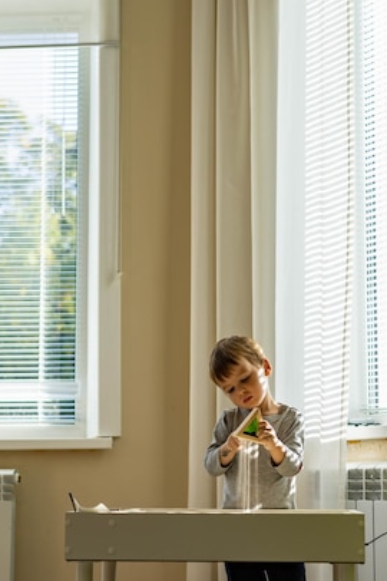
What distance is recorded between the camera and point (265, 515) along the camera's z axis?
9.07 feet

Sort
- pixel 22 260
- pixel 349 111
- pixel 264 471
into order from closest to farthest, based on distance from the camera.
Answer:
pixel 264 471 → pixel 349 111 → pixel 22 260

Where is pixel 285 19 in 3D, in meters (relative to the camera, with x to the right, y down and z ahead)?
(0.35, -1.03, 4.28)

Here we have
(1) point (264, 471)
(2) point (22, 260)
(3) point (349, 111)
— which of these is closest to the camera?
(1) point (264, 471)

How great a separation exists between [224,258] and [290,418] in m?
1.01

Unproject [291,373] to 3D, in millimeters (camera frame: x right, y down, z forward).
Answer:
(354, 299, 4063)

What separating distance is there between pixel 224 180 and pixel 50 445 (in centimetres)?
126

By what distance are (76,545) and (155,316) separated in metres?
1.85

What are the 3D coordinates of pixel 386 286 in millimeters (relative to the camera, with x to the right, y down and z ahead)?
(716, -16, 4190)

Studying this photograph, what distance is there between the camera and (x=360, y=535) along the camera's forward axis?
275cm

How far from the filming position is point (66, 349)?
15.4 feet

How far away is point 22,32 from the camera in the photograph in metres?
4.78

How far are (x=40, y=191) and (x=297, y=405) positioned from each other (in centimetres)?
151

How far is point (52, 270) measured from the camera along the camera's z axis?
474cm

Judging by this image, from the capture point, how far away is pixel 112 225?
4589mm

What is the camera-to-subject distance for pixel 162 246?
4.59 m

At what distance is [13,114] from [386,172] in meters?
1.65

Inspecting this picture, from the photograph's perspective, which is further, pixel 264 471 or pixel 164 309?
pixel 164 309

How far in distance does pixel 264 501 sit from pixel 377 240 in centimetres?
128

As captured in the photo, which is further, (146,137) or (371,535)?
(146,137)

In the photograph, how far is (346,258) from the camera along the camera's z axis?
157 inches

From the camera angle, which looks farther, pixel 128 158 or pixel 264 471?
pixel 128 158

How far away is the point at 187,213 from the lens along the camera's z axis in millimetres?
4590
